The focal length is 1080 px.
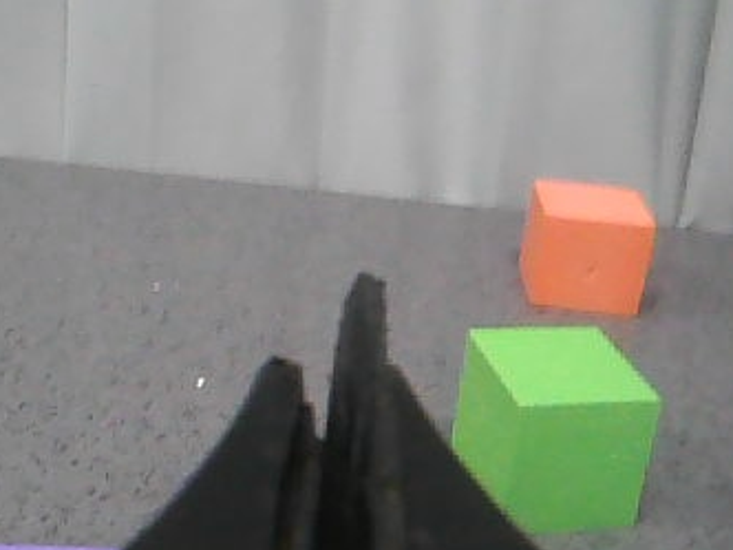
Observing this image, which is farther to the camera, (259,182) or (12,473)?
(259,182)

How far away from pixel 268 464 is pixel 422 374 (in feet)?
1.503

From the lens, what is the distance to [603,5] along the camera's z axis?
0.718 meters

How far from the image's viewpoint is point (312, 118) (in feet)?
2.494

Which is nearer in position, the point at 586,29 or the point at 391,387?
the point at 391,387

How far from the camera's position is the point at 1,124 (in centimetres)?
76.5

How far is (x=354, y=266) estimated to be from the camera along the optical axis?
0.662 m

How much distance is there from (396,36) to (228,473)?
2.190 feet

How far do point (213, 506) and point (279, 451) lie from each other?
0.041 feet

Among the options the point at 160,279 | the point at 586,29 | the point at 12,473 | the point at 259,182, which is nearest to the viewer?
the point at 12,473

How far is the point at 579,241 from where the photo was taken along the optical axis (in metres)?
0.614

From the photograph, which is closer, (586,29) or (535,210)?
(535,210)

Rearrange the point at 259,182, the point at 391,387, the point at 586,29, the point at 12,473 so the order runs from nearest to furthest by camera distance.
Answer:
the point at 391,387 < the point at 12,473 < the point at 586,29 < the point at 259,182

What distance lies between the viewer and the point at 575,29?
72.5 centimetres

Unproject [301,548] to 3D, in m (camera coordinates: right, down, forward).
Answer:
(-0.006, 0.024, 0.096)

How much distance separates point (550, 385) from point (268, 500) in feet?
1.163

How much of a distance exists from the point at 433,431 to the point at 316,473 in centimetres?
1.8

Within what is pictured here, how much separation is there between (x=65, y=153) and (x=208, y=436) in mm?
360

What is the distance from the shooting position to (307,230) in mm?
704

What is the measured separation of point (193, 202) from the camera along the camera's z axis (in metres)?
0.726

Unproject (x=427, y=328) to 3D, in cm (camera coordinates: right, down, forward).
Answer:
(3.3, 2.9, 59.9)

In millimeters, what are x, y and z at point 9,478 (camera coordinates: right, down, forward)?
(-145, 82, 445)

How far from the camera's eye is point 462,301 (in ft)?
2.081
